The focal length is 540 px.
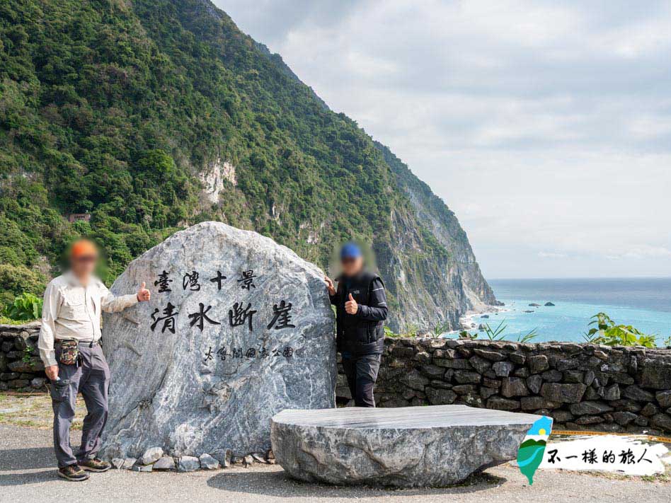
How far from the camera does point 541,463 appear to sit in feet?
15.4

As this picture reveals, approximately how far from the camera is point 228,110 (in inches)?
2596

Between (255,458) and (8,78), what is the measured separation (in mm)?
50399

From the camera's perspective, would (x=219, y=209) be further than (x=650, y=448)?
Yes

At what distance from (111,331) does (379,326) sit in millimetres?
2586

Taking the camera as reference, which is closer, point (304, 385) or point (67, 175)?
point (304, 385)

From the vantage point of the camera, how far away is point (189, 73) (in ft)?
210

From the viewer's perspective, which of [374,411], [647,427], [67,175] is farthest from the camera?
[67,175]

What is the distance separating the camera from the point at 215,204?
55.4 m

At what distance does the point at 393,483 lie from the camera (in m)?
4.12

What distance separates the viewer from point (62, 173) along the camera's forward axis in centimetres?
4092

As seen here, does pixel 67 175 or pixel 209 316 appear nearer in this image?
pixel 209 316

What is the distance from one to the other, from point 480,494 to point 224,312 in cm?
275

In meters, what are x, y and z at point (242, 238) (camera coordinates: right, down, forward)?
(-0.95, -0.14, 5.55)

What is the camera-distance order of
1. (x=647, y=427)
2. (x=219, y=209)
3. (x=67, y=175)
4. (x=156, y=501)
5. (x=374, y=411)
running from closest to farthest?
(x=156, y=501) < (x=374, y=411) < (x=647, y=427) < (x=67, y=175) < (x=219, y=209)

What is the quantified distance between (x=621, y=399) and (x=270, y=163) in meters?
63.2

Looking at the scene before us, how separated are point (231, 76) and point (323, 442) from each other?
79.4 metres

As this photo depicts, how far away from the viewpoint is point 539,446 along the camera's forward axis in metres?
4.20

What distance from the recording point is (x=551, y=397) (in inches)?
236

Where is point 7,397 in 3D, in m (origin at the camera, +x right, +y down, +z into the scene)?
(-4.50, 2.00, 7.42)

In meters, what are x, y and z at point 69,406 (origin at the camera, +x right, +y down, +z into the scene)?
(-2.11, 1.23, 4.30)

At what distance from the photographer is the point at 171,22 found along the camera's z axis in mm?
71388

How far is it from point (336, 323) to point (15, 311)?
7188mm
